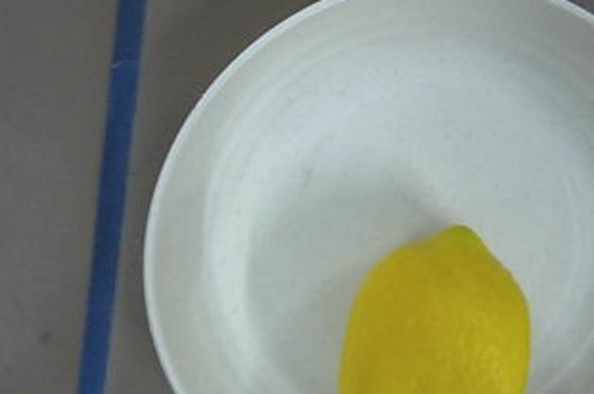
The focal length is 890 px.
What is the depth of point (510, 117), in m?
0.320
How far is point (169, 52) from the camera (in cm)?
31.4
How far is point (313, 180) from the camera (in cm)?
32.1
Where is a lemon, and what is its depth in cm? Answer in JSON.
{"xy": [435, 366], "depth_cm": 27.6}
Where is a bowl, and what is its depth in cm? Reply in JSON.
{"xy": [418, 104], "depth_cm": 31.8}
